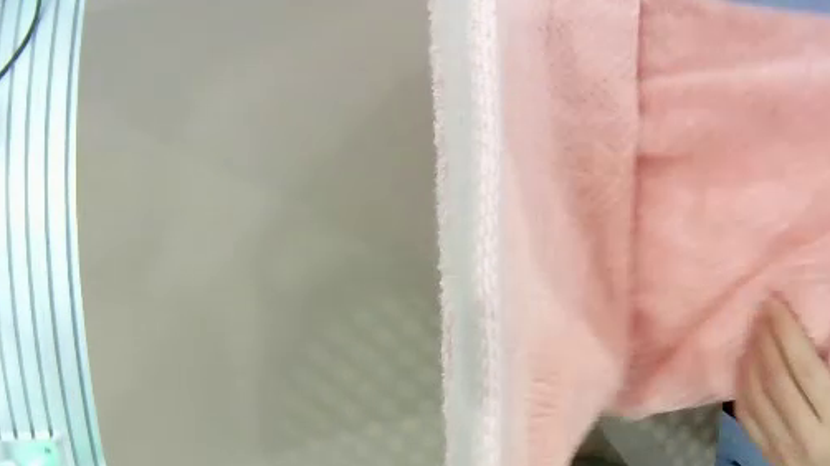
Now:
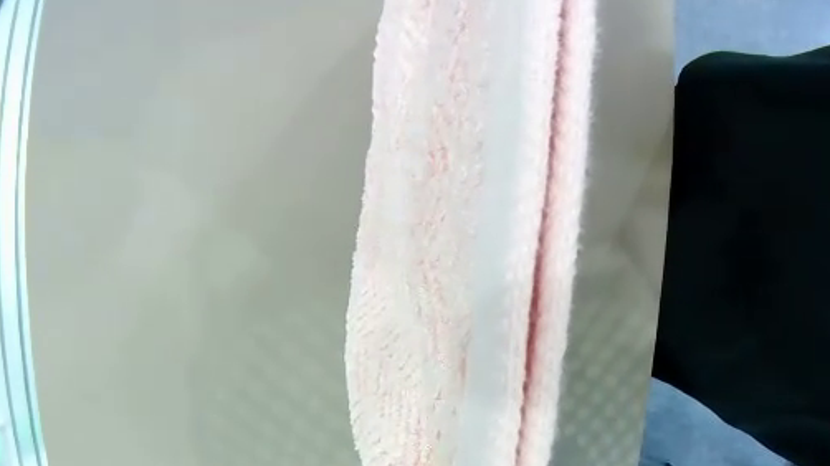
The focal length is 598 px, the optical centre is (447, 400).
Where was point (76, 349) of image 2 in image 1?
[136, 357]
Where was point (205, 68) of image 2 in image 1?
[257, 66]
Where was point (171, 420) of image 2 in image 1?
[236, 427]
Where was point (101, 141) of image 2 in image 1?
[153, 144]
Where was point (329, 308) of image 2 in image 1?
[398, 306]
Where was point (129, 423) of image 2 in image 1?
[193, 431]
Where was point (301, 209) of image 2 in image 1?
[365, 205]
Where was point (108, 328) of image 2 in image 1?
[168, 334]
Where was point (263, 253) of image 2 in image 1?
[327, 252]
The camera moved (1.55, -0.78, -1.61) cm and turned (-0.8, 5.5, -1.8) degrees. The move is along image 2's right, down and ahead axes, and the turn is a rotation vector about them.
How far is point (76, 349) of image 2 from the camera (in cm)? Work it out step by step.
In image 1: (136, 357)
Lens distortion: too large to triangulate
Depth ≈ 46.4 cm
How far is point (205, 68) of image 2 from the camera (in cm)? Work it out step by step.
In image 1: (257, 66)
Lens distortion: too large to triangulate
Depth ≈ 41.9 cm
